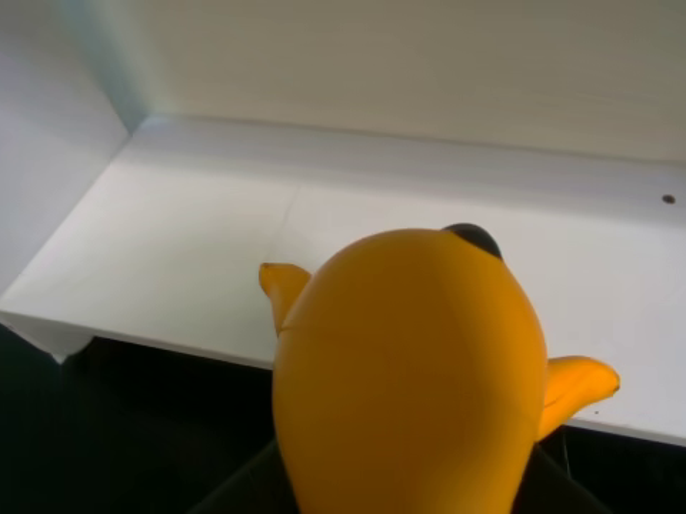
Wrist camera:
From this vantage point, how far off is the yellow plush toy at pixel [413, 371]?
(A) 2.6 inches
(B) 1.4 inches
(A) 2.6 inches
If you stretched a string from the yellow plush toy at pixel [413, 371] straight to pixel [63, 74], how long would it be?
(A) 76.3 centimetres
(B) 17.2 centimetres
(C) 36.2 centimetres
(C) 36.2 centimetres
